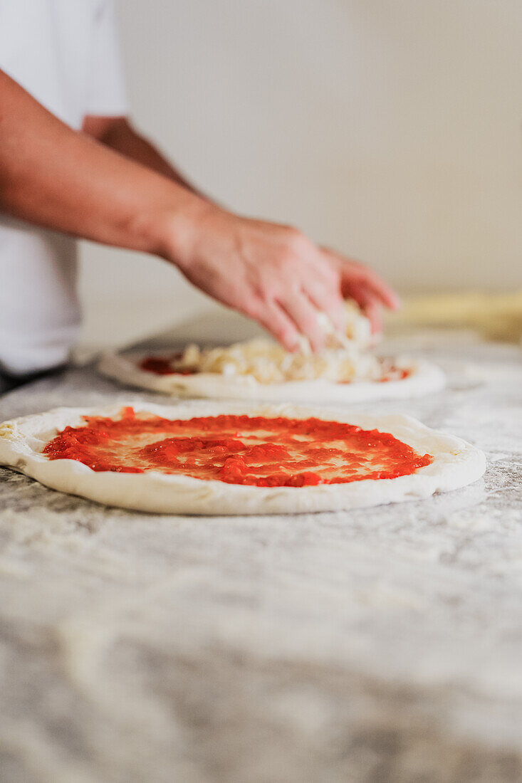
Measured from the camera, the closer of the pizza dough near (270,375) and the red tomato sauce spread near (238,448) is the red tomato sauce spread.
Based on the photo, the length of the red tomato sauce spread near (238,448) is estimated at 25.2 cm.
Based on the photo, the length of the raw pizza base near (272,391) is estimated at 28.2 cm.
